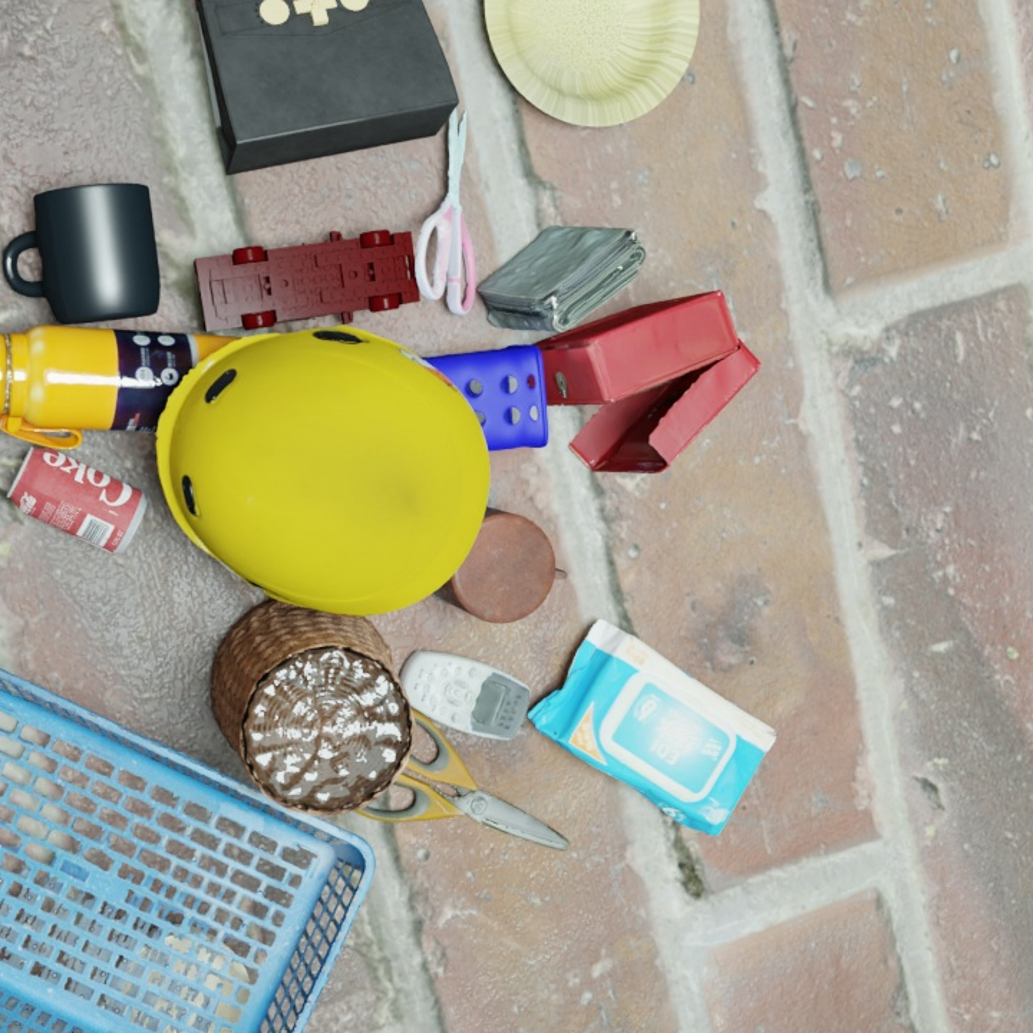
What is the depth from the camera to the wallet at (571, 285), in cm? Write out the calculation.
Opposite edges: (500, 328), (629, 229)
Real size across the line of sight ~ 12.9 cm
Size in the image = sqrt((629 - 500)**2 + (328 - 229)**2) = 163 px
Focal length ~ 1320 px
Distance from the camera = focal length * real size / size in the image = 1320 * 12.9 / 163 = 104.5 cm
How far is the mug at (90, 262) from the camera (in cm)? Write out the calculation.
Opposite edges: (2, 253), (157, 253)
Real size across the line of sight ~ 11.6 cm
Size in the image = 157 - 2 = 155 px
Distance from the camera = focal length * real size / size in the image = 1320 * 11.6 / 155 = 98.8 cm
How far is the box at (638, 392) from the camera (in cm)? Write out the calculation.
Opposite edges: (549, 404), (738, 338)
Real size across the line of sight ~ 16.0 cm
Size in the image = sqrt((738 - 549)**2 + (404 - 338)**2) = 200 px
Distance from the camera = focal length * real size / size in the image = 1320 * 16.0 / 200 = 105.6 cm
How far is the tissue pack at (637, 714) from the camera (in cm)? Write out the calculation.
Opposite edges: (568, 668), (747, 787)
Real size across the line of sight ~ 18.7 cm
Size in the image = sqrt((747 - 568)**2 + (787 - 668)**2) = 215 px
Distance from the camera = focal length * real size / size in the image = 1320 * 18.7 / 215 = 114.8 cm
